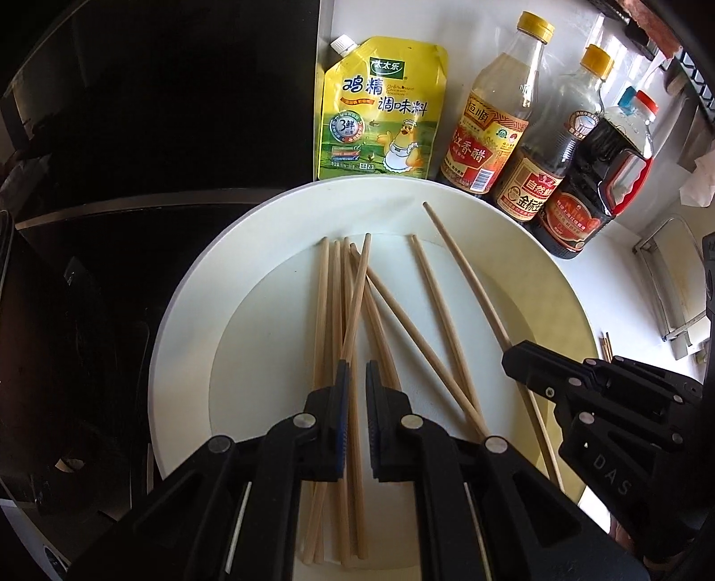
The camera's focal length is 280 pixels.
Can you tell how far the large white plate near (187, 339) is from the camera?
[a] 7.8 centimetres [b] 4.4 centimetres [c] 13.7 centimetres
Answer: [c] 13.7 centimetres
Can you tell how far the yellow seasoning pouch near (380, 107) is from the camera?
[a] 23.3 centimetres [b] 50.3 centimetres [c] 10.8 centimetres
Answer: [a] 23.3 centimetres
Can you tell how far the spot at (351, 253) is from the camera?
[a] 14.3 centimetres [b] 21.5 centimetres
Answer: [b] 21.5 centimetres
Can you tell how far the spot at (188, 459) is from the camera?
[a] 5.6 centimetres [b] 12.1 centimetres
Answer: [a] 5.6 centimetres
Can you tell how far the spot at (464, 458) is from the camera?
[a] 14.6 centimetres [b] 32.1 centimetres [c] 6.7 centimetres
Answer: [c] 6.7 centimetres
